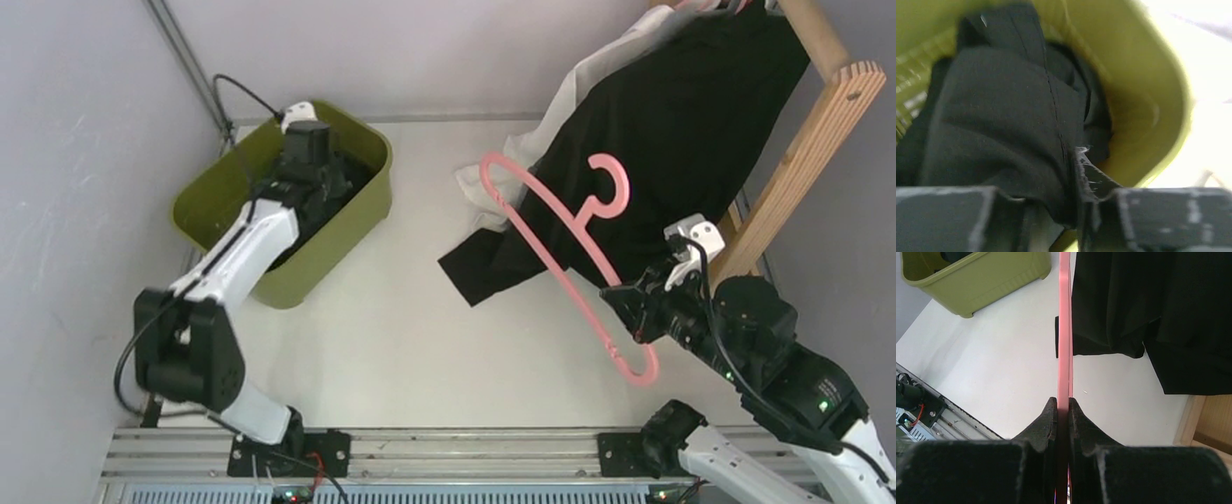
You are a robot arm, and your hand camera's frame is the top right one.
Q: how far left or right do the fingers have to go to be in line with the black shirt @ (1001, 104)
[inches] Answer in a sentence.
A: The side-to-side move that centers the gripper on the black shirt @ (1001, 104) is 1.6 inches to the left.
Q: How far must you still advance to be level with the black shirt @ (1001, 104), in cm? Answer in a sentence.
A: The forward distance from the fingertips along the gripper's axis to the black shirt @ (1001, 104) is 1.5 centimeters.
